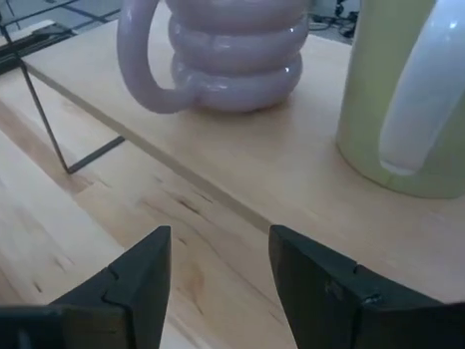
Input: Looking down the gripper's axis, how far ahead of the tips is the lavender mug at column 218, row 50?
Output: Approximately 4.1 inches.
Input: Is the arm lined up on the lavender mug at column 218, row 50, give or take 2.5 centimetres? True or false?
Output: False.
